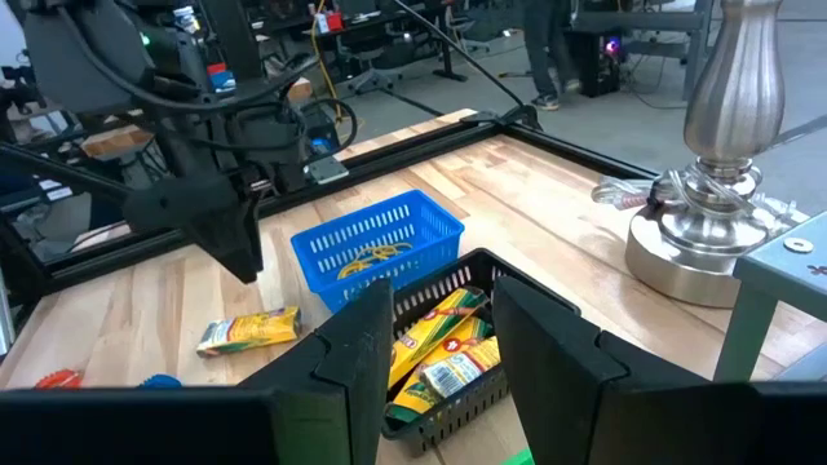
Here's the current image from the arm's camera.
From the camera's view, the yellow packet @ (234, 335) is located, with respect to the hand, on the left.
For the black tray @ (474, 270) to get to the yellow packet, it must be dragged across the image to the left.
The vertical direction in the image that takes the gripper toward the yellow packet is down.
